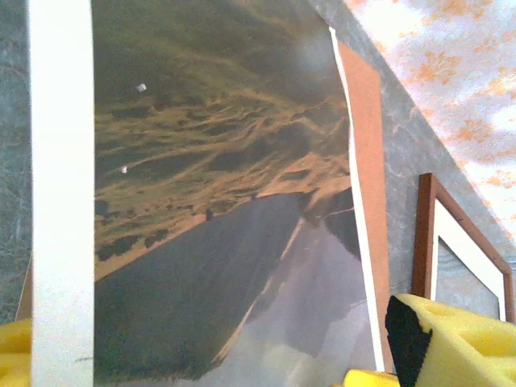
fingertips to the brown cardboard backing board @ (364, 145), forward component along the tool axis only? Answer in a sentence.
Ignoring sideways offset, the brown cardboard backing board @ (364, 145) is ahead of the fingertips along the gripper's pointing direction by 0.259 meters.
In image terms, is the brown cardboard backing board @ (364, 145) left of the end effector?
no
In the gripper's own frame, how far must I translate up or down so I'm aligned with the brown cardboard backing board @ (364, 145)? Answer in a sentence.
The up/down move of the end effector in its own frame that lines it up with the brown cardboard backing board @ (364, 145) is 0.028 meters down.
